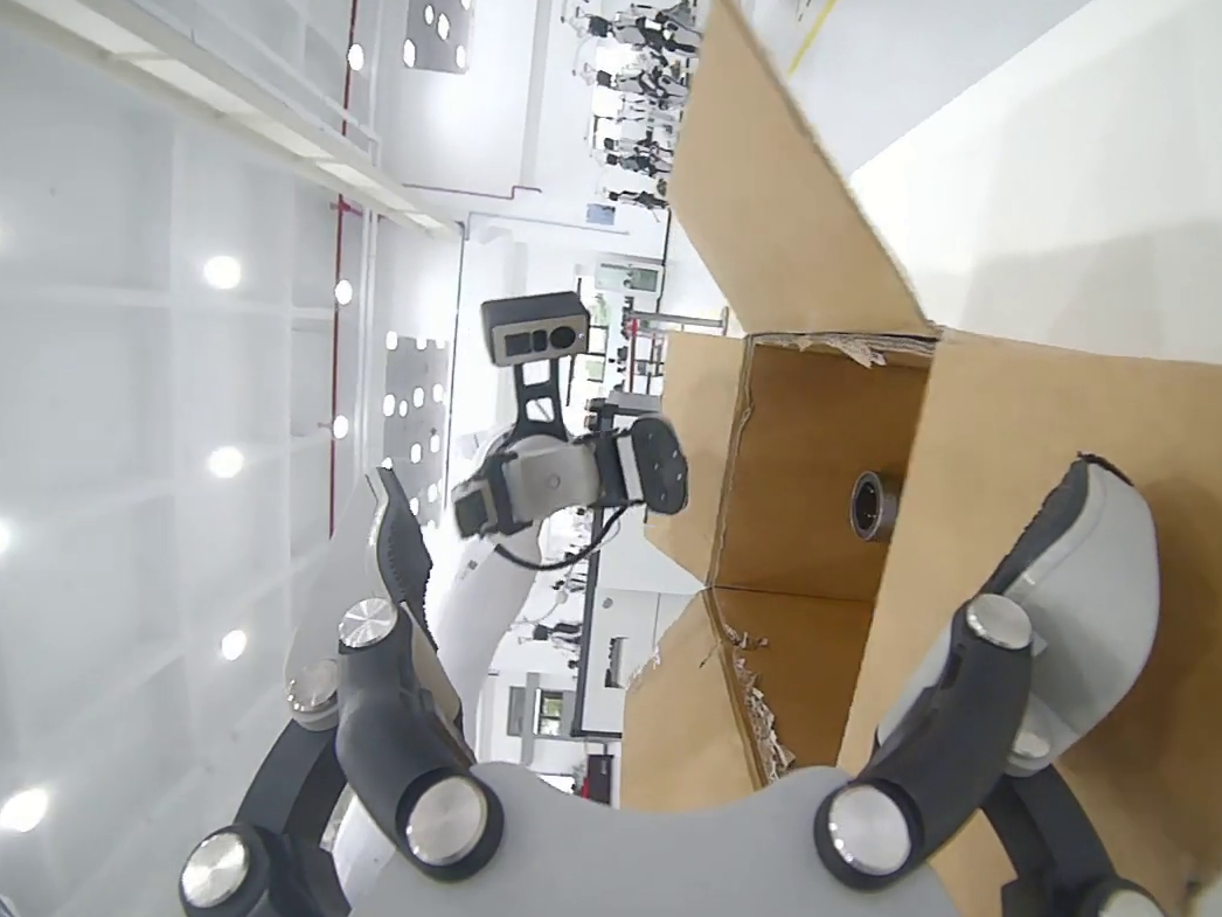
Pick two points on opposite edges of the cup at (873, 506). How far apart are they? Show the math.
Real span ≈ 4.7 cm
Opposite edges: (868, 539), (879, 472)
Apparent span = √((879 − 868)² + (539 − 472)²) = 68 px
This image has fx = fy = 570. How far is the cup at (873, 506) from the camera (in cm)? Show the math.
Depth = focal length × real span ÷ apparent span = 570 × 4.7 ÷ 68 = 39.4 cm
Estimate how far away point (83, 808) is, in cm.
305.1
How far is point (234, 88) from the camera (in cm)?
342.6
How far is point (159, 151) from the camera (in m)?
3.52
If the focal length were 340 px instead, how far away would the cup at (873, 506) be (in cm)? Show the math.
Depth = focal length × real span ÷ apparent span = 340 × 4.7 ÷ 68 = 23.5 cm
